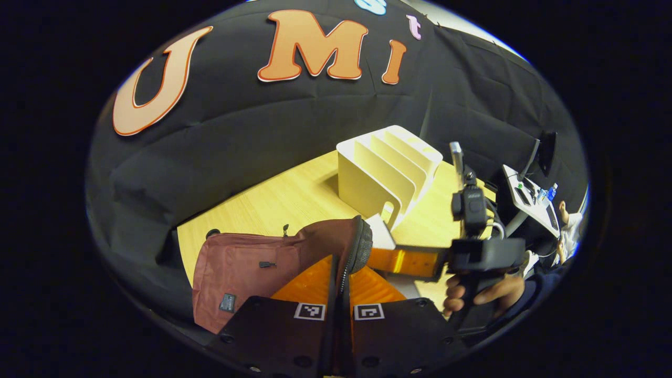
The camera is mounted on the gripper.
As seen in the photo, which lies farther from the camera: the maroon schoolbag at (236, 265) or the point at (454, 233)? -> The point at (454, 233)
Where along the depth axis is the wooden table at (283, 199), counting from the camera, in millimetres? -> 513 millimetres
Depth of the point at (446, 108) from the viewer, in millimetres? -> 709 millimetres
